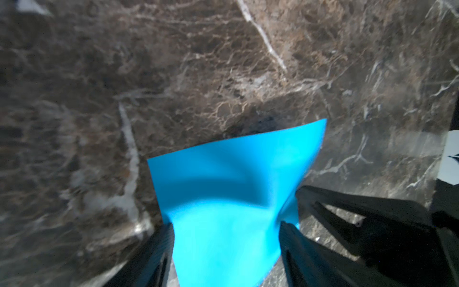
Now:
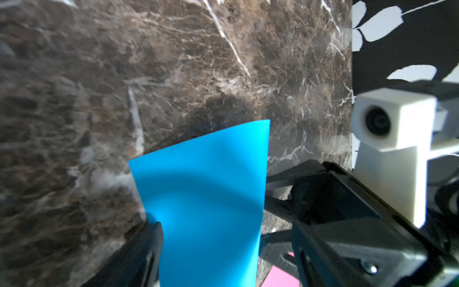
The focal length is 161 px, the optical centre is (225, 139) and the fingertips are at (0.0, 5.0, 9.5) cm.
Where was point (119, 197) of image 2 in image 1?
[113, 218]
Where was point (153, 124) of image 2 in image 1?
[149, 143]
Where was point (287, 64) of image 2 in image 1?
[350, 45]
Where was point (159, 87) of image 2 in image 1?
[157, 99]
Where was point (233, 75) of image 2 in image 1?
[259, 72]
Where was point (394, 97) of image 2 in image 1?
out of view
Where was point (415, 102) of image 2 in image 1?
out of view
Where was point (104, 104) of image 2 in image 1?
[92, 125]
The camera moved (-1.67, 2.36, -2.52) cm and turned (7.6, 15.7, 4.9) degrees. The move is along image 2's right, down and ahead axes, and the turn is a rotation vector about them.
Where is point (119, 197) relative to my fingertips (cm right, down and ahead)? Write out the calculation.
Match in image 1: (113, 218)
Lens distortion: small
Corrected for the turn = (113, 218) rotated by (-7.6, -15.7, -4.9) degrees = (24, 293)
Parallax in y = 293 - 197 = 96 px
Pixels from centre = 293 - 139 = 154 px
Depth = (focal length * move down - pixels from centre * move ahead) / parallax = (161 * 2.36 - 154 * (-2.52)) / 96 = (379.96 - (-388.08)) / 96 = 768.04 / 96 = 8.0 cm
Right of the camera ~ -5.3 cm
Down from the camera ~ 2.7 cm
From the fingertips = (right, down, depth) - fingertips = (-5.3, 2.7, 8.0) - (0.0, 5.0, 9.5) = (-5.3, -2.3, -1.5) cm
Between the fingers? no
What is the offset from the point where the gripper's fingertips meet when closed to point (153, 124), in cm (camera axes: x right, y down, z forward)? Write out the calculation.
Match in image 1: (149, 143)
Lens distortion: small
Corrected for the turn = (149, 143) rotated by (-7.6, -15.7, -4.9) degrees = (85, 178)
Parallax in x = 85 - 153 = -68 px
Pixels from centre = 85 - 225 = -140 px
Depth = (focal length * move right - pixels from centre * move ahead) / parallax = (161 * (-1.67) - (-140) * (-2.52)) / (-68) = (-268.87 - 352.8) / (-68) = -621.67 / (-68) = 9.1 cm
Right of the camera = (x - centre x) * depth / focal length = (153 - 225) * 9.1 / 161 = -4.1 cm
Down from the camera = (y - centre y) * depth / focal length = (124 - 139) * 9.1 / 161 = -0.8 cm
From the fingertips = (right, down, depth) - fingertips = (-4.1, -0.8, 9.1) - (0.0, 5.0, 9.5) = (-4.1, -5.8, -0.4) cm
Between the fingers? no
